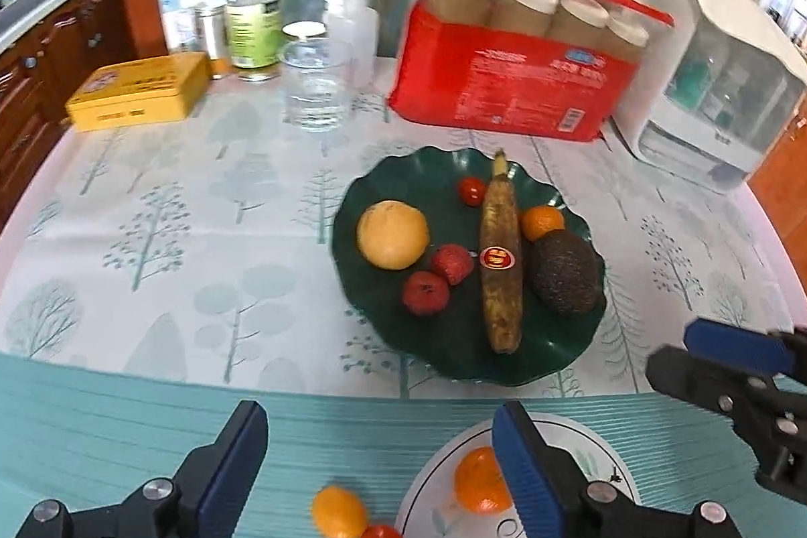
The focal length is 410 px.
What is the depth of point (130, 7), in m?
0.419
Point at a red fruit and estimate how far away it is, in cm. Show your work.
Position in the image: (427, 293)
Edge pixels: (403, 287), (448, 302)
Span in pixels = √((448 - 403)² + (302 - 287)²) = 47 px
Real span ≈ 3.5 cm
Depth = focal length × real span / span in pixels = 410 × 3.5 / 47 = 30.5 cm
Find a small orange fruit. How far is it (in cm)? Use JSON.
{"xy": [483, 492], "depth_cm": 23.0}
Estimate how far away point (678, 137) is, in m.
0.407
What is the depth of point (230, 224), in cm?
35.5
